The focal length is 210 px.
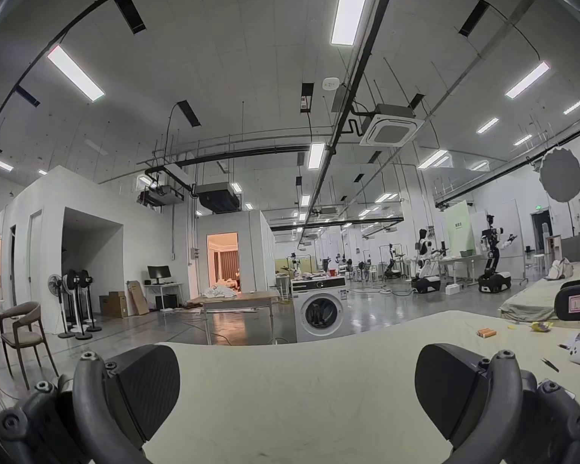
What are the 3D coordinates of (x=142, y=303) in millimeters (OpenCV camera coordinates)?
(-3890, 1815, 4537)

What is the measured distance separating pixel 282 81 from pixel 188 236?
5439 mm

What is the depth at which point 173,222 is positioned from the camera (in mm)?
6610

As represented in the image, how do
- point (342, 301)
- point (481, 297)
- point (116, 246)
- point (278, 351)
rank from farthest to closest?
point (116, 246), point (481, 297), point (342, 301), point (278, 351)

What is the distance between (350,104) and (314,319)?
3.47 meters

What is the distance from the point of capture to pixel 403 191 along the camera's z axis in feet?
23.86

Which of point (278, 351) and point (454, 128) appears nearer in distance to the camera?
point (278, 351)

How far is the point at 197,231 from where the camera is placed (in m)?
7.29

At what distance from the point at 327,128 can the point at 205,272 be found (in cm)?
642.9

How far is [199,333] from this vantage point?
3179mm

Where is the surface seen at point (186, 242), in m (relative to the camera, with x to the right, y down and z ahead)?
(-3.391, 0.310, 6.503)

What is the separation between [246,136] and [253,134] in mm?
260

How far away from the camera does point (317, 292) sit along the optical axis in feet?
7.25

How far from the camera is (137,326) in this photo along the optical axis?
3359 millimetres

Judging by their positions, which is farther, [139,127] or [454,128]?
[454,128]

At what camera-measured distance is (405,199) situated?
716.1 cm

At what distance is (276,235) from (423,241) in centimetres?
590.4

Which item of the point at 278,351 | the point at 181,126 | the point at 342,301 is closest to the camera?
the point at 278,351

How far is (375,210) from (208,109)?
26.023ft

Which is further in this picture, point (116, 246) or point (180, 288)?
point (180, 288)

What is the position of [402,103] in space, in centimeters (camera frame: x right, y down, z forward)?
(330.5, -388.2, 505.7)

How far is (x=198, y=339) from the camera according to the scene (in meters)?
2.83

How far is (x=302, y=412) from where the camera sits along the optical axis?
1.575ft
